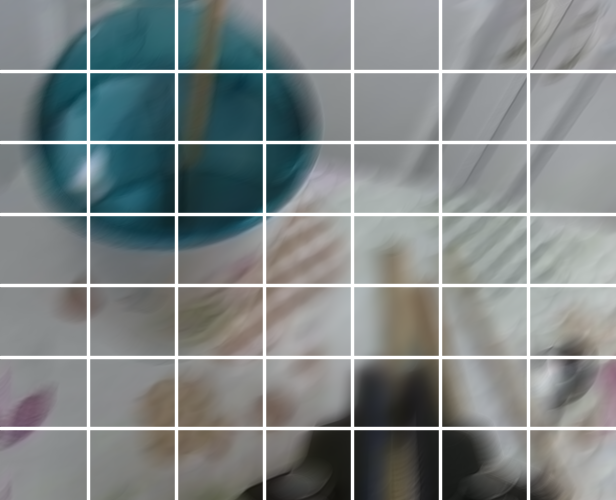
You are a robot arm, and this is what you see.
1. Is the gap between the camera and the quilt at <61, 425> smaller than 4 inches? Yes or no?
No.
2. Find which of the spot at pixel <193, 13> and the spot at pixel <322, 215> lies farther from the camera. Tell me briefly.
The farther one is the spot at pixel <322, 215>.
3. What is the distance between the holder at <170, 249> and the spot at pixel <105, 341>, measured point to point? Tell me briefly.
~4.7 inches
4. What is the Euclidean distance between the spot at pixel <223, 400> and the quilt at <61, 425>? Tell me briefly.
About 3.5 inches apart.
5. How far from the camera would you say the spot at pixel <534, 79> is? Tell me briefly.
Its depth is about 21.9 inches.
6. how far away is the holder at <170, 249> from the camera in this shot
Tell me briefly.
Estimated at 7.1 inches.
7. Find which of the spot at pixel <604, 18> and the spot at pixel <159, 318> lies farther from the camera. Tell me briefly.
The spot at pixel <604, 18> is the more distant one.
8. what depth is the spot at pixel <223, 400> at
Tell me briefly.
I'd estimate 10.2 inches.
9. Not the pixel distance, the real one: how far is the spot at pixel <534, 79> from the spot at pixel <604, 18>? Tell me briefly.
I'd say 4.6 inches.
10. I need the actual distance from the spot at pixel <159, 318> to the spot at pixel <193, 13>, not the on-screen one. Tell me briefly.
It comes to 5.6 inches.
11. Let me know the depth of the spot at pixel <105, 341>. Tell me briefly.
That's 10.5 inches.
